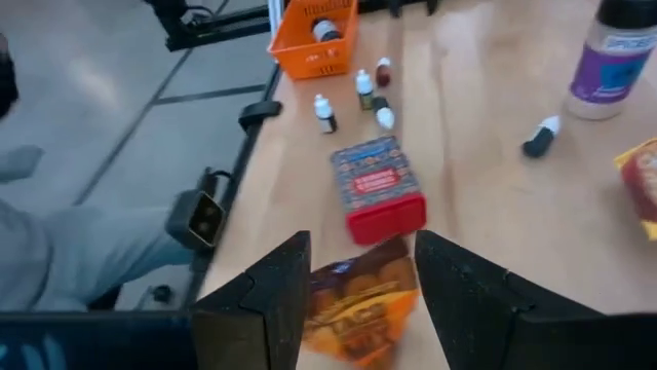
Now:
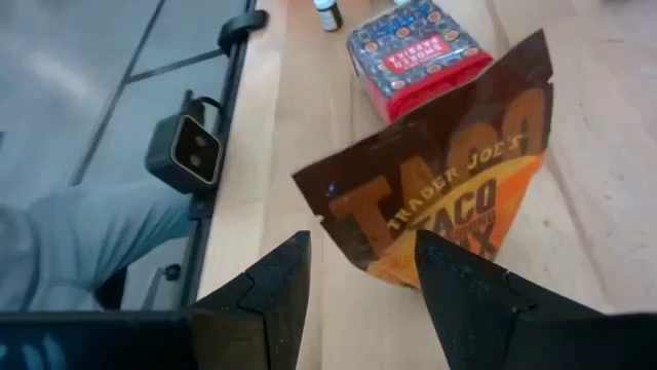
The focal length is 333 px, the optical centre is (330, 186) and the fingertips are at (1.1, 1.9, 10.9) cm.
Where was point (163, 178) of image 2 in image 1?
[176, 238]
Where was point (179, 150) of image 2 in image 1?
[192, 220]
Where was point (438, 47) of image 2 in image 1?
[391, 179]
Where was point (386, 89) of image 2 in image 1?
[348, 206]
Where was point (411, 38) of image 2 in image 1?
[374, 167]
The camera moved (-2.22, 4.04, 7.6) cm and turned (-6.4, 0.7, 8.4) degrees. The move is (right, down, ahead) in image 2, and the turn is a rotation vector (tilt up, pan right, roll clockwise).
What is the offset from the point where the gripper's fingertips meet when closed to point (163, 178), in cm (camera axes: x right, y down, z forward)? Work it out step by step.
Same point in image 1: (176, 238)
Lens distortion: small
Corrected for the turn = (176, 238) rotated by (6.4, -0.7, -8.4) degrees = (180, 223)
Parallax in y = 223 − 178 = 45 px
Pixels from centre = 223 − 186 = 37 px
Depth = (focal length × move down − pixels from centre × move ahead) / parallax = (333 × 4.04 − 37 × 7.6) / 45 = (1345.32 − 281.2) / 45 = 1064.12 / 45 = 23.6 cm
Right of the camera = (x − centre x) × depth / focal length = (163 − 330) × 23.6 / 333 = -11.8 cm
Down from the camera = (y − centre y) × depth / focal length = (178 − 186) × 23.6 / 333 = -0.6 cm
Offset = (right, down, depth) − fingertips = (-11.8, -0.6, 23.6) − (1.1, 1.9, 10.9) = (-12.9, -2.5, 12.7) cm
Between the fingers? no
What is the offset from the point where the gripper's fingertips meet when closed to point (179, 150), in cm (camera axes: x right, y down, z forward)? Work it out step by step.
Same point in image 1: (192, 220)
Lens distortion: small
Corrected for the turn = (192, 220) rotated by (6.4, -0.7, -8.4) degrees = (192, 203)
Parallax in y = 203 − 150 = 53 px
Pixels from centre = 203 − 186 = 17 px
Depth = (focal length × move down − pixels from centre × move ahead) / parallax = (333 × 4.04 − 17 × 7.6) / 53 = (1345.32 − 129.2) / 53 = 1216.12 / 53 = 22.9 cm
Right of the camera = (x − centre x) × depth / focal length = (179 − 330) × 22.9 / 333 = -10.4 cm
Down from the camera = (y − centre y) × depth / focal length = (150 − 186) × 22.9 / 333 = -2.5 cm
Offset = (right, down, depth) − fingertips = (-10.4, -2.5, 22.9) − (1.1, 1.9, 10.9) = (-11.5, -4.4, 12.0) cm
Between the fingers? no
